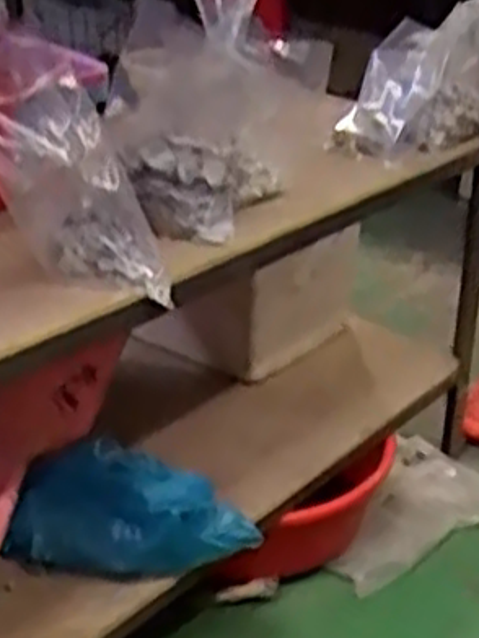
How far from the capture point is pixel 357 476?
4.409 feet

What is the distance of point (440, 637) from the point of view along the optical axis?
1.384 m

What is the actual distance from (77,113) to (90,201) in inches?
4.59

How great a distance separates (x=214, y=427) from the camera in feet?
4.828

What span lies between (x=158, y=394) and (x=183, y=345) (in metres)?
0.087

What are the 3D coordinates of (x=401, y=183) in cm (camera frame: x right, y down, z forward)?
(20.7, -17.3, 132.2)

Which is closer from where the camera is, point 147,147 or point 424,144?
point 147,147

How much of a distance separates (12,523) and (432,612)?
1.978ft

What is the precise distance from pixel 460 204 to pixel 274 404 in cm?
133.3

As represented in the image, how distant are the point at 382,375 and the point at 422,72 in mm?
488

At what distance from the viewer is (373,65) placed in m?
1.494

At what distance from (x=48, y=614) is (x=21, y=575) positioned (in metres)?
0.075

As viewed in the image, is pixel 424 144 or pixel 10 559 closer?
pixel 10 559

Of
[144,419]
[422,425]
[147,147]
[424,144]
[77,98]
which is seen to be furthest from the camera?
[422,425]

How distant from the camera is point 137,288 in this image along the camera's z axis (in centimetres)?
102.3

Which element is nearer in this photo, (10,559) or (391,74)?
(10,559)

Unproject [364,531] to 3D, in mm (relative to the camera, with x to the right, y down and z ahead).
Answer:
(197, 336, 1599)

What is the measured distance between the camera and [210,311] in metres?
1.586

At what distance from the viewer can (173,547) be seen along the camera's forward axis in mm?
1130

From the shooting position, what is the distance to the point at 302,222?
1.158 meters

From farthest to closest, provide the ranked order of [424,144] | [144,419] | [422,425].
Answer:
[422,425], [144,419], [424,144]

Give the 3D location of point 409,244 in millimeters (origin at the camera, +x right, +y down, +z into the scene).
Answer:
(388, -169, 2347)

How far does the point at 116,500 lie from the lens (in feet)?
3.797
